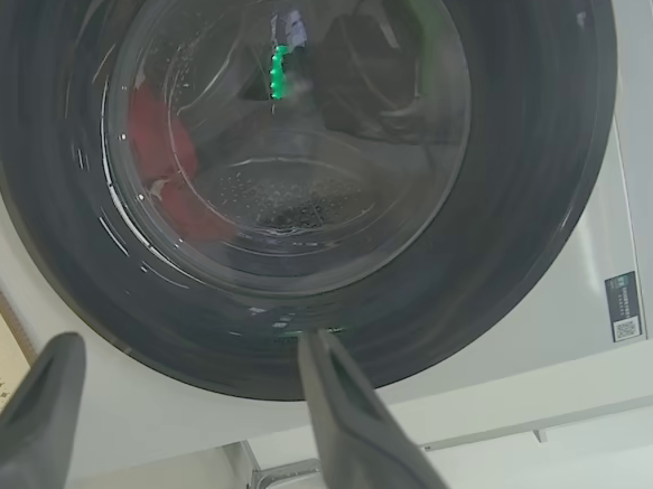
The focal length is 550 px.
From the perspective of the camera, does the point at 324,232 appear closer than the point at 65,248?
No

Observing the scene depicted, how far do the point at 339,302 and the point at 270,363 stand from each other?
0.082 metres

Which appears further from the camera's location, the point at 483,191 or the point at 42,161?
the point at 483,191

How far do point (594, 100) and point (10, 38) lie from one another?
1.353 feet

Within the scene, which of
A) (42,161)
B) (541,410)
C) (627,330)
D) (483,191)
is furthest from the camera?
(541,410)

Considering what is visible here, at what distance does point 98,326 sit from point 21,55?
232 millimetres

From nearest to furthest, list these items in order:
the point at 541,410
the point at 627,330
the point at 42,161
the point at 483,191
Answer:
the point at 42,161, the point at 483,191, the point at 627,330, the point at 541,410

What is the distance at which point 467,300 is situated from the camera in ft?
1.598

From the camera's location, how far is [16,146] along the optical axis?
1.312 feet

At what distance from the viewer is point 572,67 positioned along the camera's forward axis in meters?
0.419

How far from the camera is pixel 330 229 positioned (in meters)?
0.515

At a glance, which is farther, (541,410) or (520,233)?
(541,410)

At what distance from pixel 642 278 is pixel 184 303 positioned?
0.389 meters

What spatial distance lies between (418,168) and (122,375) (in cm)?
33.9

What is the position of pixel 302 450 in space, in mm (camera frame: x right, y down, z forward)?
(-53, 508, 1337)

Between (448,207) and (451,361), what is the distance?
6.01 inches

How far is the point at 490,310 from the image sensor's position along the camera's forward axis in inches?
18.80

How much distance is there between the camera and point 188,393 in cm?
53.5

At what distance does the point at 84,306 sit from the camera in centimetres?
44.5

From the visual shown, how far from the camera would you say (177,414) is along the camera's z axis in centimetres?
54.4

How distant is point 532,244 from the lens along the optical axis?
46.3 centimetres

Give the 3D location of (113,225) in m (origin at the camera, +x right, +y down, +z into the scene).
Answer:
(-0.189, -0.018, 0.470)

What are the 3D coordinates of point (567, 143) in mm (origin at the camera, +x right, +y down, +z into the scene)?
(162, -68, 436)
